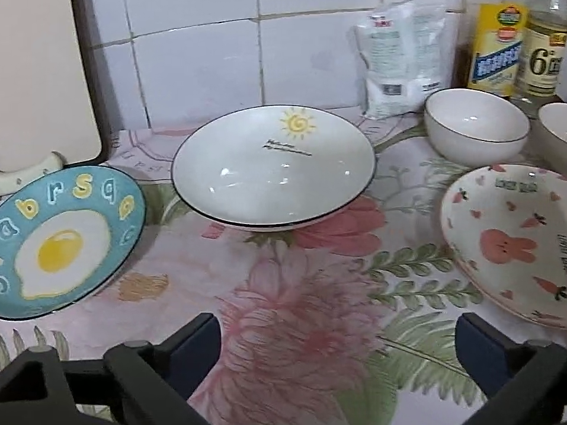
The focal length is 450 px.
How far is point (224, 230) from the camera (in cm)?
39.7
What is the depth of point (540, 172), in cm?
41.7
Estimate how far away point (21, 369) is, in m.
0.075
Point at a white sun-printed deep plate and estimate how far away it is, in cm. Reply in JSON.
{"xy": [274, 166], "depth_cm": 46.3}
